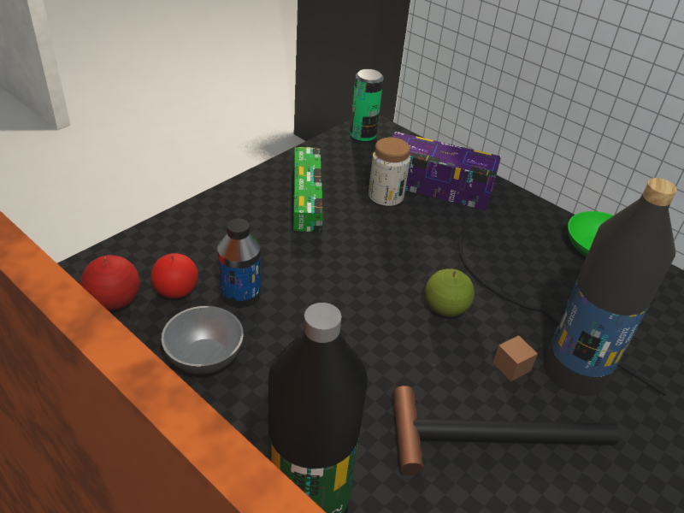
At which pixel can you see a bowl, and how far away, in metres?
(203, 339), 0.916 metres

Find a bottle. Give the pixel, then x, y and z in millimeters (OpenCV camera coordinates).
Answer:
(613, 291), at (314, 41, 778)

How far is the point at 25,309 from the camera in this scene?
302 millimetres

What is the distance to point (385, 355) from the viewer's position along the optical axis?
92.5 cm

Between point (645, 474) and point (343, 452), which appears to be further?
point (645, 474)

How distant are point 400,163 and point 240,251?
351 mm

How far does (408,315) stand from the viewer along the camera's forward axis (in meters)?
0.99

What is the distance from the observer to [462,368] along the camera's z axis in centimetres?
91.8

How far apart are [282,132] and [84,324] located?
8.090ft

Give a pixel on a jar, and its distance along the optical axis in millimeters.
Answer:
(389, 171), 1128 millimeters

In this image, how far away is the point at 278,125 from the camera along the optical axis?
272.2 centimetres

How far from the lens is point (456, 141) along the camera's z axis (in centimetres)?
146.0

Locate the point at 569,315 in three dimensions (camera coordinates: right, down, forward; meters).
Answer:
(0.288, 0.074, 0.852)

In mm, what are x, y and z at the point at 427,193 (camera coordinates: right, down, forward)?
(155, -113, 1212)

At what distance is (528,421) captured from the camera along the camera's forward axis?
2.821 ft

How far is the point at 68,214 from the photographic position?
2.20 m

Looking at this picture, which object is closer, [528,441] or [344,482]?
[344,482]

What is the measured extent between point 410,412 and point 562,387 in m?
0.23

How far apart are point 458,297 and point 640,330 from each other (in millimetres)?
288

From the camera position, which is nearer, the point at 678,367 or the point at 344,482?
the point at 344,482
